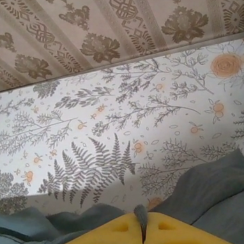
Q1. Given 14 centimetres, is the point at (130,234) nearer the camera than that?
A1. Yep.

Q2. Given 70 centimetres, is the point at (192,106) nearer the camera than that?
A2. Yep.

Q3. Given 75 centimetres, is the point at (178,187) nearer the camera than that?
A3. Yep.

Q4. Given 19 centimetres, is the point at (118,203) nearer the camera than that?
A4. Nope.

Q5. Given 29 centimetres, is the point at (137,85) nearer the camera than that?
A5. Nope.

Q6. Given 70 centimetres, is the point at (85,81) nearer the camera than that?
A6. Yep.

